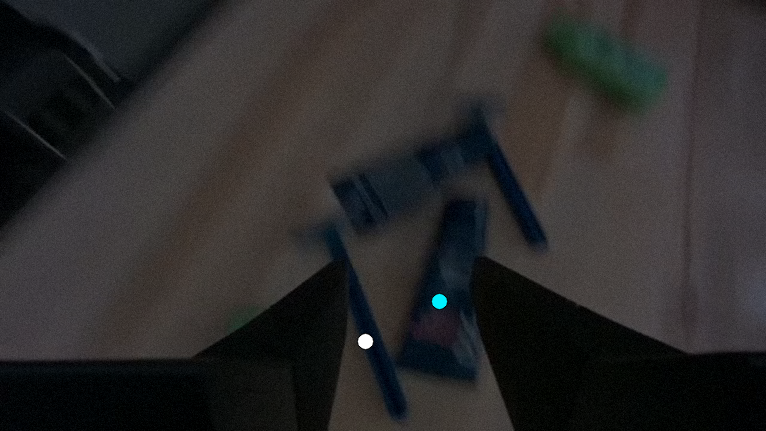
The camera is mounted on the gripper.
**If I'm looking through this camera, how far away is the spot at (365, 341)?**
Looks like 20.7 cm.

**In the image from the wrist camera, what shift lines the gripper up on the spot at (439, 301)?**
Adjust 2.1 cm to the right and 6.4 cm down.

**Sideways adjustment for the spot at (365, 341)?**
Maybe 1.9 cm to the left.

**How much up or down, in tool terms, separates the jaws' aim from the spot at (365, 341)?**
Shift 8.0 cm down to line up.

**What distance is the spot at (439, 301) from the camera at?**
Roughly 21.4 cm from the viewpoint.

